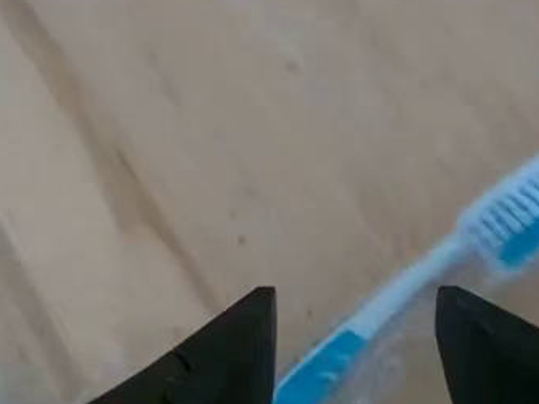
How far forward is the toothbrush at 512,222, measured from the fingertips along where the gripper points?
0.02 m
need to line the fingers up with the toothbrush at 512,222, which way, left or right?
Right
